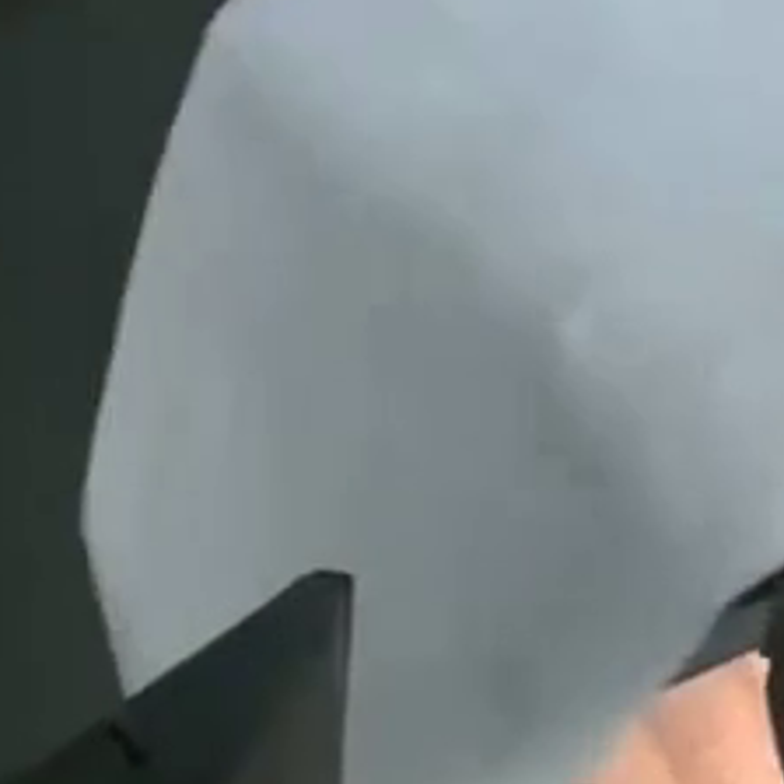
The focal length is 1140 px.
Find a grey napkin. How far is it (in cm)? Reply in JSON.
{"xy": [656, 190], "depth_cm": 18.1}
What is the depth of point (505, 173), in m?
0.19
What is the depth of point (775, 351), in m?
0.18
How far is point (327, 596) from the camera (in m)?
0.10
